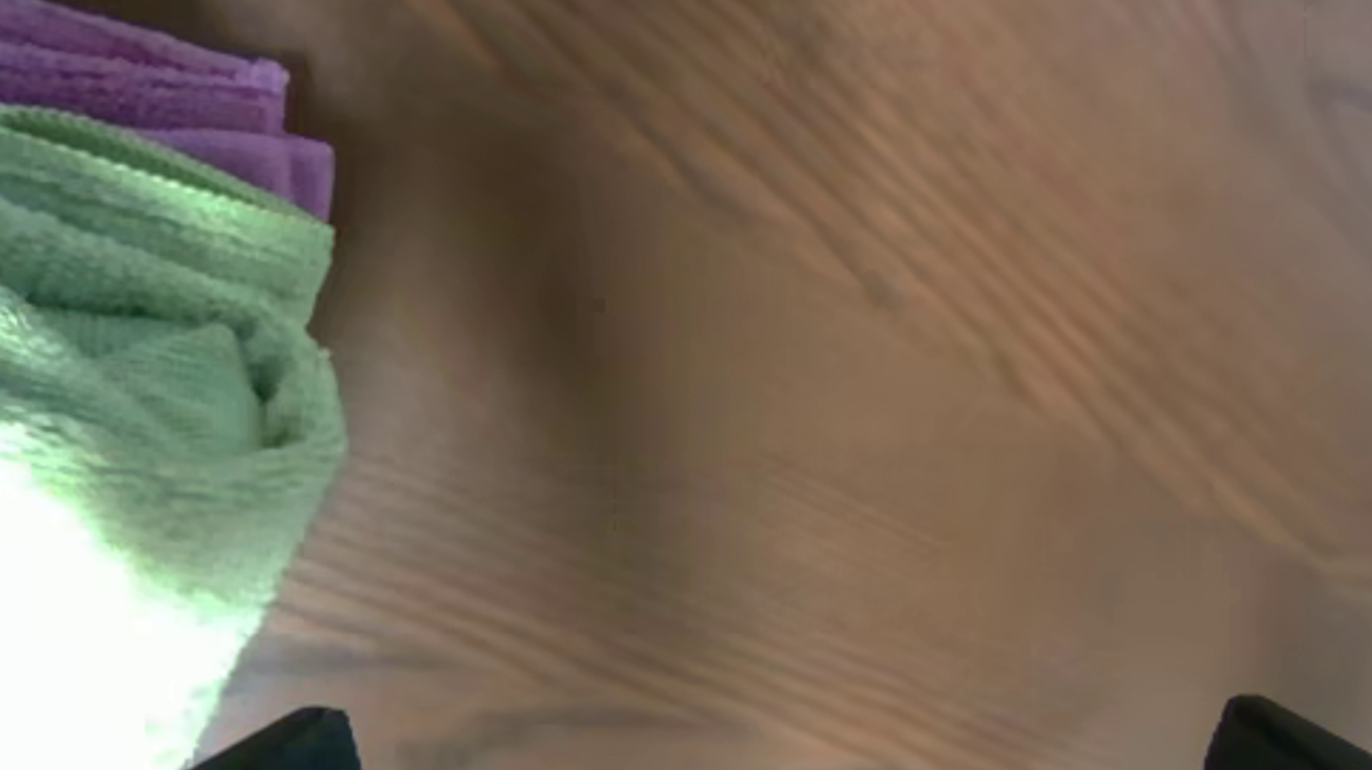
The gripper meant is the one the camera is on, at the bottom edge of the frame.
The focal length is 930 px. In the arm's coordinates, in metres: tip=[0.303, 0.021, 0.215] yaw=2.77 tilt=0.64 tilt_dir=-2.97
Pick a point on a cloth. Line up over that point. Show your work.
Cloth: pixel (98, 436)
Where the gripper would land: (365, 439)
Gap right in the picture ≈ -0.058 m
Gap up in the picture ≈ 0.026 m
Picture right, in the arm's axes = (cos(yaw), sin(yaw)) = (cos(2.77), sin(2.77)) = (-0.932, 0.363)
Picture up, in the arm's axes = (-sin(yaw), cos(yaw)) = (-0.363, -0.932)
Move = gap right * picture right + gap up * picture up = -0.058 * (-0.932, 0.363) + 0.026 * (-0.363, -0.932) = (0.045, -0.045) m
New position = tip + move = (0.303, 0.021) + (0.045, -0.045) = (0.348, -0.024) m
Distance to move = sqrt(0.045^2 + (-0.045)^2) = 0.064 m
Lined up to begin with (within 0.02 m)? 0.064 >= 0.02, so no
